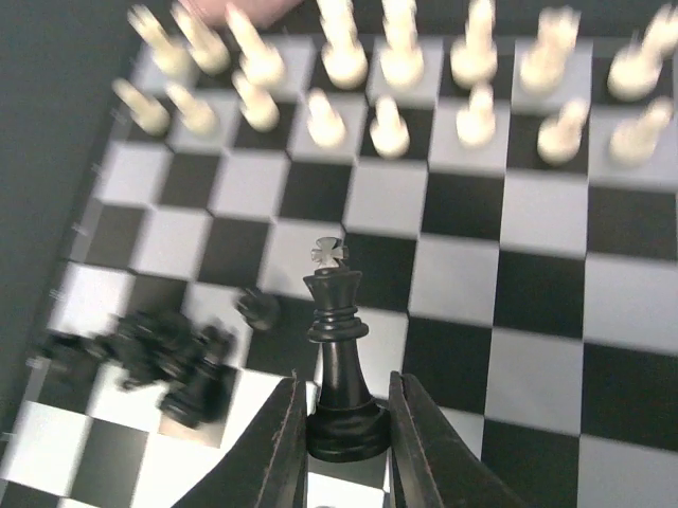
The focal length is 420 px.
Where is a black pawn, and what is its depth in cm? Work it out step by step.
Location: (260, 307)
Edges: (249, 325), (266, 294)
Span in the image = √((266 − 249)² + (325 − 294)²) = 35 px
True span ≈ 1.4 cm
Distance = focal length × true span ÷ span in the image = 420 × 1.4 ÷ 35 = 16.8 cm
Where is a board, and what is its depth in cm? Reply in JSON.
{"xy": [519, 286], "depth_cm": 15.8}
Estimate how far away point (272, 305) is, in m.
0.17
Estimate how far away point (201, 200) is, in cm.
19.4
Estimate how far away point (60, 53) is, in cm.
26.2
